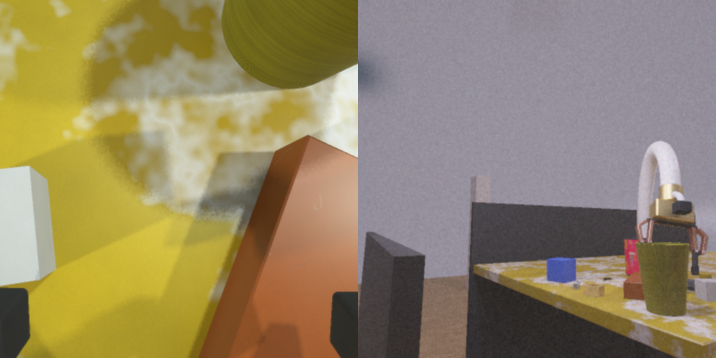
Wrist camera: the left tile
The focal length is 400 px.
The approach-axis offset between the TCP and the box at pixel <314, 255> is 30 mm.
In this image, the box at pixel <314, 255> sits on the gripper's right.
